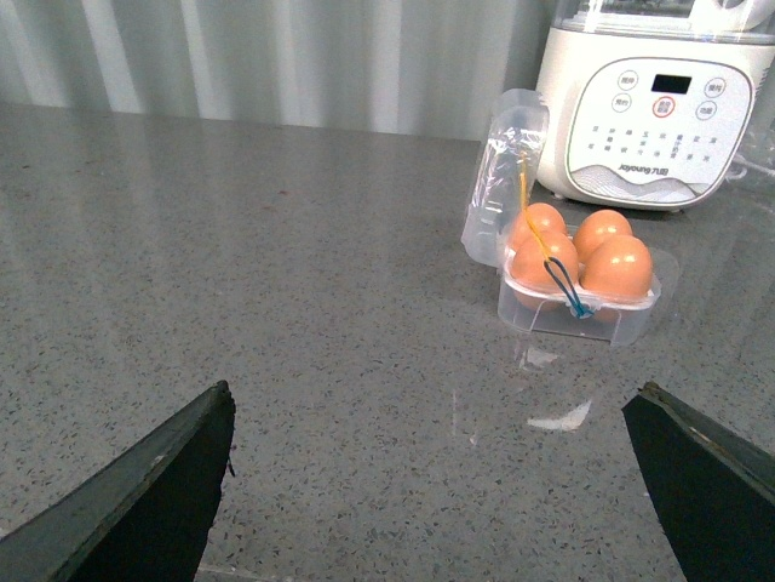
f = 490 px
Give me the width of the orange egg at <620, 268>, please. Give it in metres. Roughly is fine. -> 0.04 m
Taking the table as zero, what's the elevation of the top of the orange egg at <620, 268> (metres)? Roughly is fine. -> 0.06 m
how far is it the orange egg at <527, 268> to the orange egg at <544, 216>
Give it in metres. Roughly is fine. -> 0.05 m
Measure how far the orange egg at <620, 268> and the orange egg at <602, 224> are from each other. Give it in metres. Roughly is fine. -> 0.05 m
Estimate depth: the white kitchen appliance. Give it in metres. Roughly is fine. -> 0.44 m
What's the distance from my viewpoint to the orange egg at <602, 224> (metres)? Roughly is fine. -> 0.34 m
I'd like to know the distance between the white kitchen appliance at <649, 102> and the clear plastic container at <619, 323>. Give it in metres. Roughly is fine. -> 0.25 m
